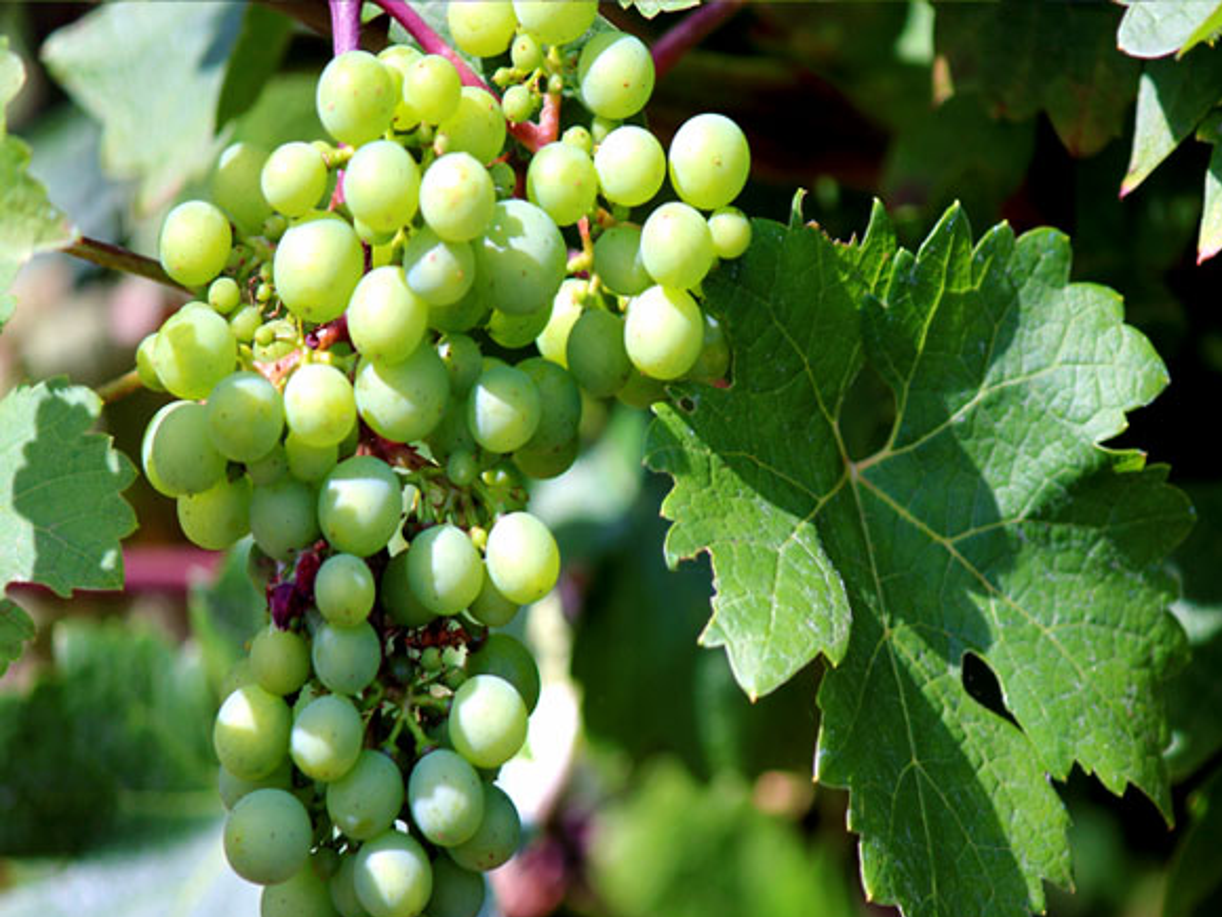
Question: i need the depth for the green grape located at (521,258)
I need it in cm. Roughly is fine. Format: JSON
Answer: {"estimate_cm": 31}

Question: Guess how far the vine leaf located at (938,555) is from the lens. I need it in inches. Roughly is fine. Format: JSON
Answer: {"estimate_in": 14}

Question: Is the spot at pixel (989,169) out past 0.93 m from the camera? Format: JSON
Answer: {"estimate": false}

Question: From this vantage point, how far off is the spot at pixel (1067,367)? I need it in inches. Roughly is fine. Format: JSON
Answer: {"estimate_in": 14}

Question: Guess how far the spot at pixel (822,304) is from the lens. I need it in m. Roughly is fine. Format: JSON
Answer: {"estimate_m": 0.35}

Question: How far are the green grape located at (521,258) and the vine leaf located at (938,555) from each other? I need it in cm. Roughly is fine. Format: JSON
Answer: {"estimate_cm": 9}

